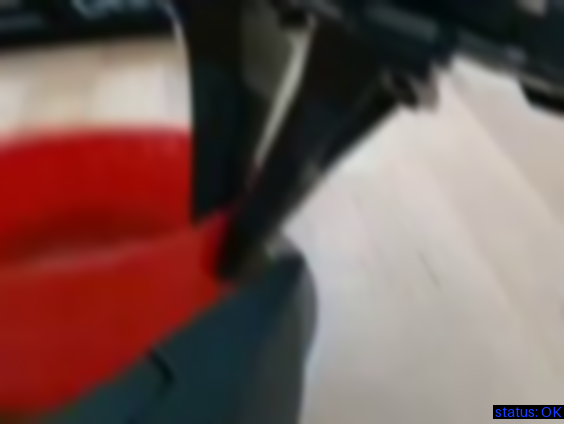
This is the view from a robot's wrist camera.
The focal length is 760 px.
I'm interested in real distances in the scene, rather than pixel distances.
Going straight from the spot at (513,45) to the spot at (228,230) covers 9.1 cm.
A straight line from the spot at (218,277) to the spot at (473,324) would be 13.9 cm long.
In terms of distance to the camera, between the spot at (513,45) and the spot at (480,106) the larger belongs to the spot at (480,106).
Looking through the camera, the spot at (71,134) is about 26.5 cm away.
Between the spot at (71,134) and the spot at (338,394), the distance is 13.3 cm.
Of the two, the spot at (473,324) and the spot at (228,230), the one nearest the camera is the spot at (228,230).
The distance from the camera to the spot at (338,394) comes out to 28.7 cm.
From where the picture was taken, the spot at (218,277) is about 21.4 cm away.
